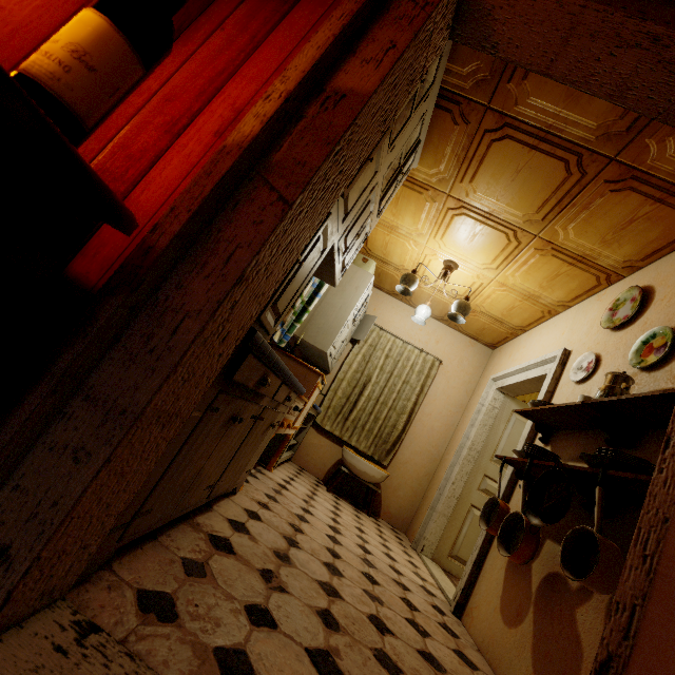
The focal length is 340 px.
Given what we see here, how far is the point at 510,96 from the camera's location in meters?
2.07

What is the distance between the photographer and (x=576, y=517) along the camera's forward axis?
1.93 meters

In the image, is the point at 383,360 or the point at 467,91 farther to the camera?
the point at 383,360

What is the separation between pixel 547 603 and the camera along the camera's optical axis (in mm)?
1800

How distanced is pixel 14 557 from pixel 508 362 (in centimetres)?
457

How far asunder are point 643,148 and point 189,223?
8.35 feet

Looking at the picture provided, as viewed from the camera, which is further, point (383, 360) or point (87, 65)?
point (383, 360)

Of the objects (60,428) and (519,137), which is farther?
(519,137)

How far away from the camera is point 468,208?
9.88ft

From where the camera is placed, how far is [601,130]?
6.48 feet

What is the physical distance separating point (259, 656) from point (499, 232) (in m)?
3.28

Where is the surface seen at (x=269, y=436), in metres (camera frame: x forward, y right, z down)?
(2.20, -0.44, 0.64)

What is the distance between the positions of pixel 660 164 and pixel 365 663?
2946 millimetres

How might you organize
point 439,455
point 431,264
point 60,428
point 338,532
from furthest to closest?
point 439,455
point 431,264
point 338,532
point 60,428

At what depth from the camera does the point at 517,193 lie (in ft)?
8.62

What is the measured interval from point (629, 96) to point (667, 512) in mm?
1291

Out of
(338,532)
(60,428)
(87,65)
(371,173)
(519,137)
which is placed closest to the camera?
(87,65)

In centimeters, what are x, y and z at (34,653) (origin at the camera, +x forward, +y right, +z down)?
(65, -58, 61)

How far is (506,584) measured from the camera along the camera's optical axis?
7.12ft

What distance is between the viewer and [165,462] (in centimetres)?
98

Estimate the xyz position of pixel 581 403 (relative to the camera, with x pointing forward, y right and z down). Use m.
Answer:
(1.94, 1.41, 0.38)

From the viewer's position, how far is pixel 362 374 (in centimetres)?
504

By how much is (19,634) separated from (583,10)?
2.12 m
